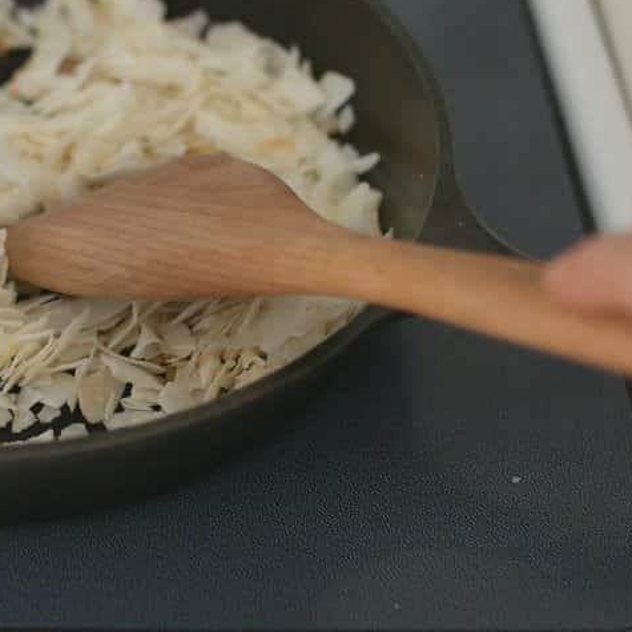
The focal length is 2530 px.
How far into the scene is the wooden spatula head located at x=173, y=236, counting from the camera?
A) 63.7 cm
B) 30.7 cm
A
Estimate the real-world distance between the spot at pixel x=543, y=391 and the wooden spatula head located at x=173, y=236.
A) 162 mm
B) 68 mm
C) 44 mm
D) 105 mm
D
